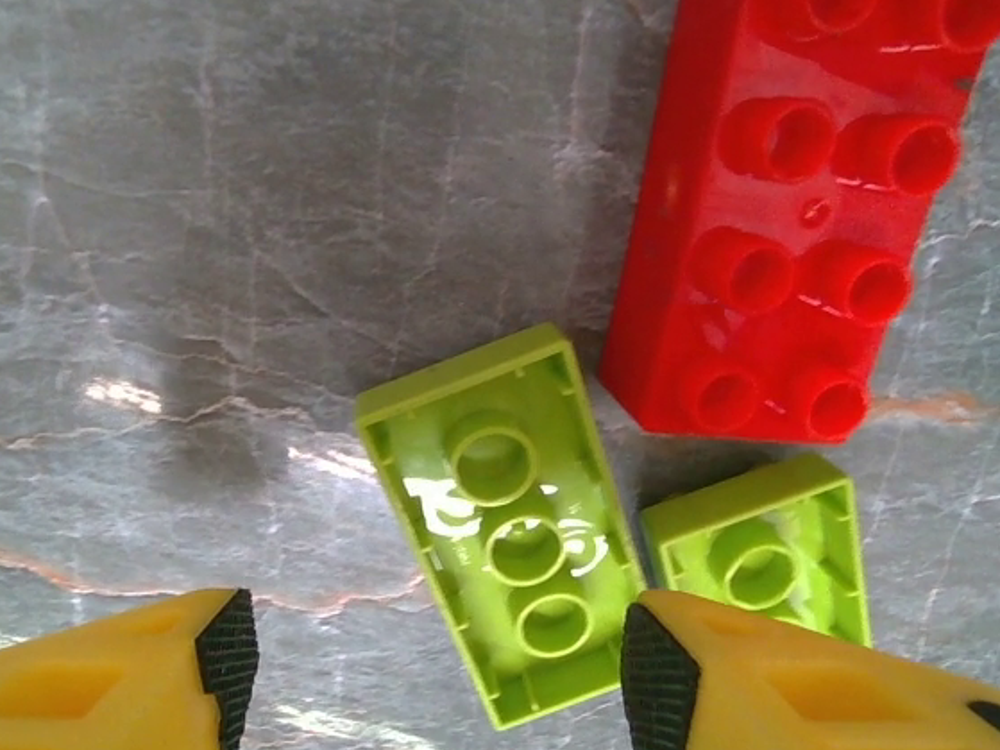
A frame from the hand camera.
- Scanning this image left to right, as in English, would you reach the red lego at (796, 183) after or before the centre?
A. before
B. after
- B.
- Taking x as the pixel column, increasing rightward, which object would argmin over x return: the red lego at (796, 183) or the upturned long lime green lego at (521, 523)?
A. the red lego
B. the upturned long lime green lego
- B.
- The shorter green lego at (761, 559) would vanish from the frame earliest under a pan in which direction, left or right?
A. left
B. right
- A.
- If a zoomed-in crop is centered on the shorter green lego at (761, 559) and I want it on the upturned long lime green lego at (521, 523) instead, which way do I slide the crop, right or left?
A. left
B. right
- A.
